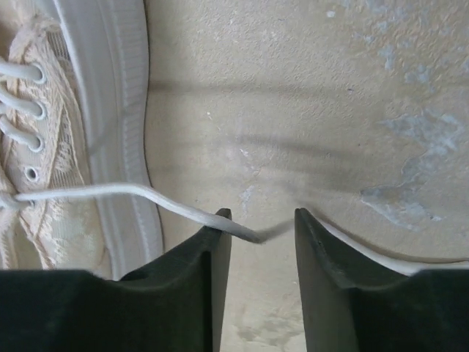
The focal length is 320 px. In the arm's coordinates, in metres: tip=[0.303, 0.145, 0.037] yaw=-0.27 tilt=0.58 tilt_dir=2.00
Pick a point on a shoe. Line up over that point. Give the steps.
Shoe: pixel (30, 140)
Going straight down, the gripper lands at: (283, 187)
Gap right in the picture ≈ -0.102 m
Gap up in the picture ≈ 0.033 m
Picture right, in the arm's axes = (cos(yaw), sin(yaw)) = (cos(-0.27), sin(-0.27)) = (0.964, -0.267)
Picture up, in the arm's axes = (-sin(yaw), cos(yaw)) = (0.267, 0.964)
Move = gap right × picture right + gap up × picture up = -0.102 × (0.964, -0.267) + 0.033 × (0.267, 0.964) = (-0.090, 0.059) m
Goal = tip + move = (0.303, 0.145) + (-0.090, 0.059) = (0.213, 0.204) m
Length of the move = √((-0.090)² + 0.059²) = 0.108 m
Lined up already (within 0.02 m)? 0.108 ≥ 0.02, so no
